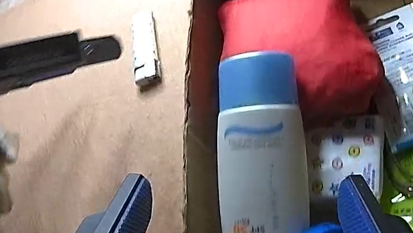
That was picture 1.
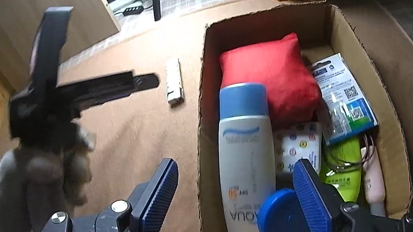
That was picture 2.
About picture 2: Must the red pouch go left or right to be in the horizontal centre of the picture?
left

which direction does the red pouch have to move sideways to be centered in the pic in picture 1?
left

